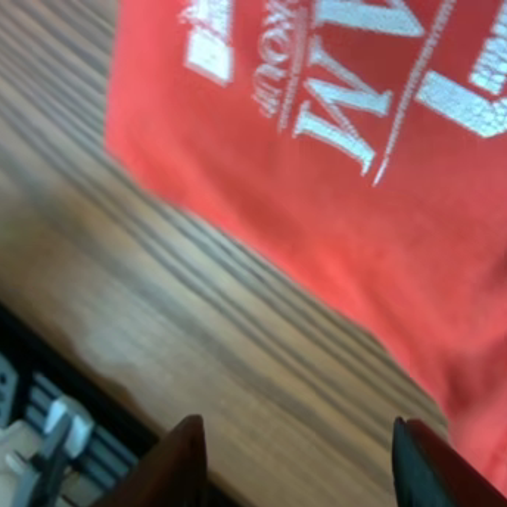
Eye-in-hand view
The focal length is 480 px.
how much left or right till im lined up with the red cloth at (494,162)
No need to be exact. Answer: Right by 6 centimetres.
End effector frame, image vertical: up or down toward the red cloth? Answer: Up.
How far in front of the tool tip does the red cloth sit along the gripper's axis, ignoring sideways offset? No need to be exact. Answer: ~8 centimetres.
